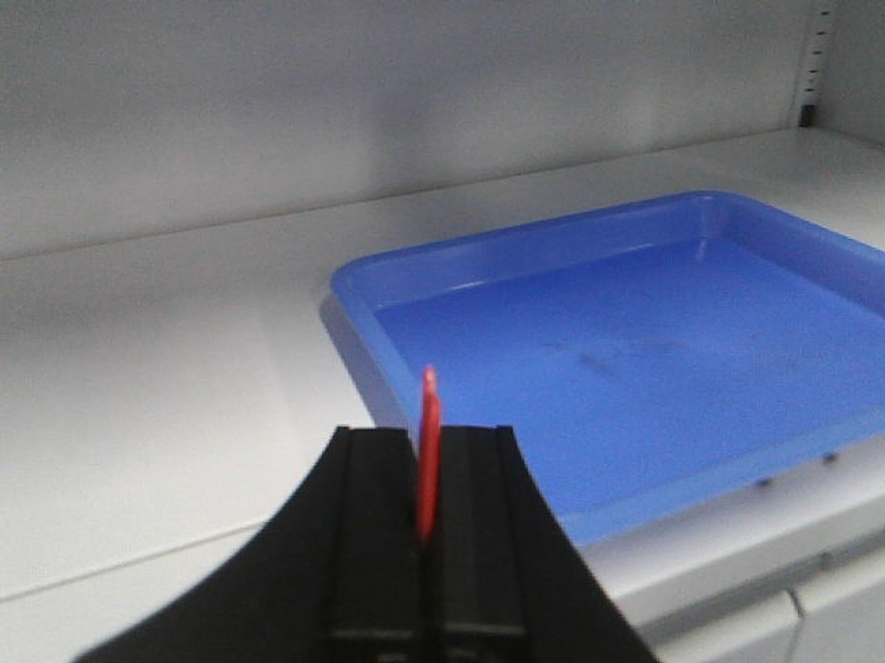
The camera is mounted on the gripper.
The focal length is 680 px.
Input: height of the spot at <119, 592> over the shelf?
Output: about 0mm
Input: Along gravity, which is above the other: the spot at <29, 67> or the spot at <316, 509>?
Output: the spot at <316, 509>
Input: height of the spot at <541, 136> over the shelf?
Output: about 31mm
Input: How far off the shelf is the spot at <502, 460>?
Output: about 156mm
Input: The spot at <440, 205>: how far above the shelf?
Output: about 0mm
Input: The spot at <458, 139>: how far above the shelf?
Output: about 40mm
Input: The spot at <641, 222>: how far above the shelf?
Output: about 21mm
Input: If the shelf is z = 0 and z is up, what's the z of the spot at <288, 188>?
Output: about 19mm
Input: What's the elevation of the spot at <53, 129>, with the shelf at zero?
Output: about 92mm
